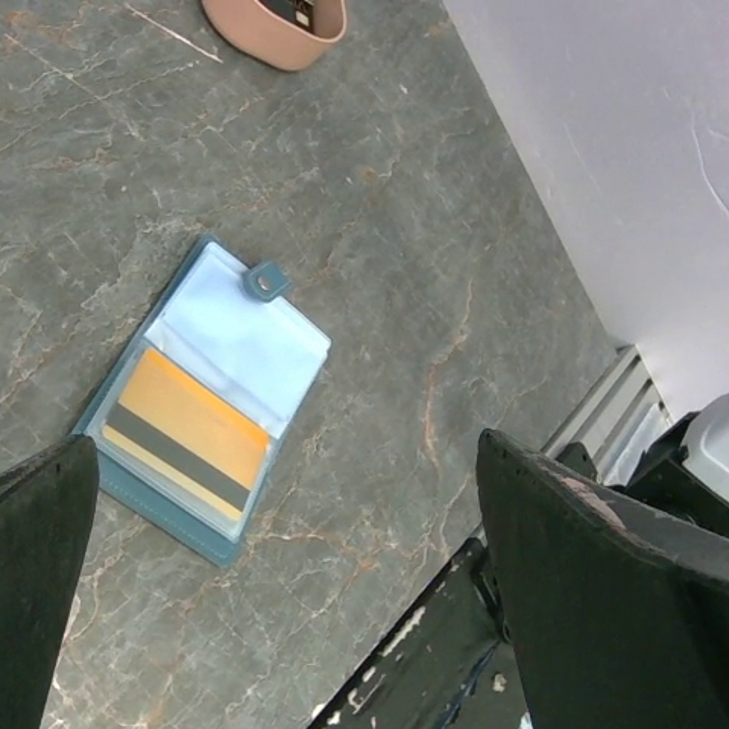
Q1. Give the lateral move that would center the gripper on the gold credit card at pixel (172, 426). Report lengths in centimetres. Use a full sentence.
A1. Taken left-right from the claw, the gold credit card at pixel (172, 426) is located 5.7 cm to the left.

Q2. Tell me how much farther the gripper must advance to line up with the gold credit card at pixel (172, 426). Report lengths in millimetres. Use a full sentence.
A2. In the pointing direction, the distance still to close between the jaws and the gold credit card at pixel (172, 426) is 106 mm.

